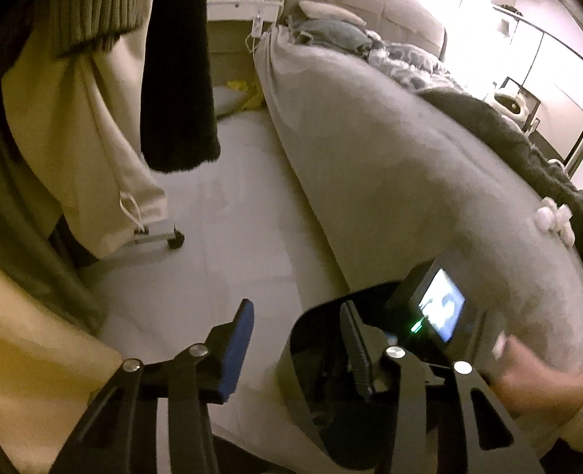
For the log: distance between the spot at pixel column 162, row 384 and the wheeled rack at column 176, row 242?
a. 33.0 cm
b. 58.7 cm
b
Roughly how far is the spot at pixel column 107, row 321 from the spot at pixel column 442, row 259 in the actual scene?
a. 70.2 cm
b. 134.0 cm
a
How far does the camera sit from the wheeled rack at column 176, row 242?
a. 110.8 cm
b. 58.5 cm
b
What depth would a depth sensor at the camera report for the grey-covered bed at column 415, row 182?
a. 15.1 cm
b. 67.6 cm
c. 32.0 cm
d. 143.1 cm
c
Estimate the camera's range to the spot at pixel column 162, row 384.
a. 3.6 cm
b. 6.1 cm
b
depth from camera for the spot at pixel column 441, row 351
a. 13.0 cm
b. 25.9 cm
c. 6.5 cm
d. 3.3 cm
a
